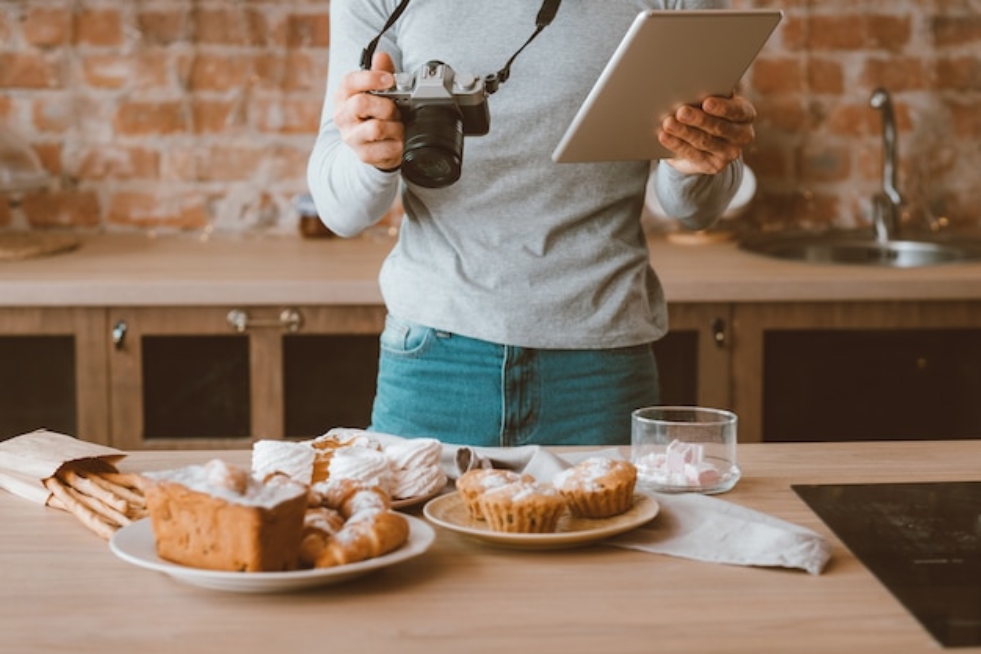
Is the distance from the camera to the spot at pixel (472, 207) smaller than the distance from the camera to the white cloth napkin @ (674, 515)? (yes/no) no
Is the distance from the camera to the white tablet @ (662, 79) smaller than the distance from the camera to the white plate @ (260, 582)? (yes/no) no
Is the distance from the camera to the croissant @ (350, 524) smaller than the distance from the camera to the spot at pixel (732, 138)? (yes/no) yes
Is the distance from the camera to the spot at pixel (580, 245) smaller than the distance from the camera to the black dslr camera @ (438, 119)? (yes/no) no
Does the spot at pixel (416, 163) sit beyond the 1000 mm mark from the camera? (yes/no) yes
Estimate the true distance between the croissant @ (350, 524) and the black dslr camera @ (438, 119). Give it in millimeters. 443 mm
